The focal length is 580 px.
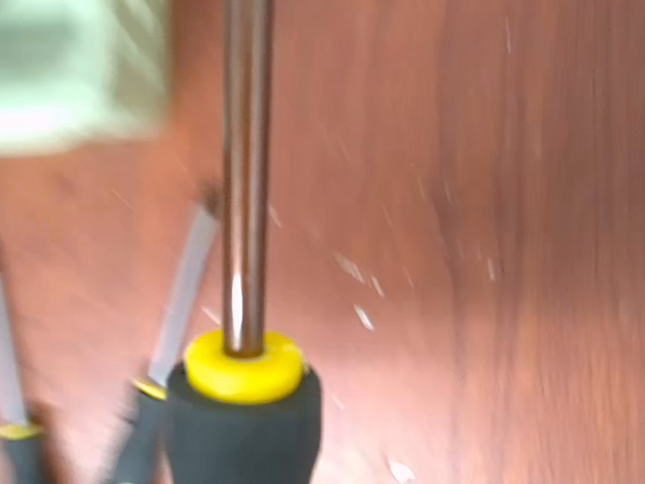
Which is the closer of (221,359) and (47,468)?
(221,359)

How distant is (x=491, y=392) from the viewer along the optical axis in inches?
8.65

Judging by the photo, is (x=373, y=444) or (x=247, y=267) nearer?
(x=247, y=267)

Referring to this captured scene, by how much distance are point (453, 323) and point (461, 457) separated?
1.87 inches

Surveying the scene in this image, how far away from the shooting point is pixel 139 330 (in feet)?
0.73

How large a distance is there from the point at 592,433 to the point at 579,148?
9.6 cm

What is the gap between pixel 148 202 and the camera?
0.732 feet

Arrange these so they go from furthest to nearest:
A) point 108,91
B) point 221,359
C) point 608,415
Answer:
1. point 608,415
2. point 108,91
3. point 221,359

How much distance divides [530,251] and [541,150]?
33 millimetres

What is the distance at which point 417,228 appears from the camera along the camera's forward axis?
0.22 metres

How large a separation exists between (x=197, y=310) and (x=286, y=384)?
0.538ft

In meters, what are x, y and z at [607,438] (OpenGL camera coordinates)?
(0.101, -0.067, -0.219)

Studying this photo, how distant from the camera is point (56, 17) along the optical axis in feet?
0.73

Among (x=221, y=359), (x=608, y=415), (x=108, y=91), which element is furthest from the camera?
(x=608, y=415)

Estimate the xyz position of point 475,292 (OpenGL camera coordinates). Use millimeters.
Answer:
(54, -18, -221)

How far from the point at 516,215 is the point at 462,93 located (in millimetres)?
45

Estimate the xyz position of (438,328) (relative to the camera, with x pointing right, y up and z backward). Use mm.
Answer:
(41, -31, -221)

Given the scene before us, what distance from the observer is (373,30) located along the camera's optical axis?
0.731 ft

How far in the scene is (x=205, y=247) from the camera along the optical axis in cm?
22.2

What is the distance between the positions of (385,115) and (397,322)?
7.2cm

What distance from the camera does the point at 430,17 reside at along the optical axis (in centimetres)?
22.3

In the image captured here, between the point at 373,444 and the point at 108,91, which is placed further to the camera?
the point at 373,444

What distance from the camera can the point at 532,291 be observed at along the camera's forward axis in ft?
0.72
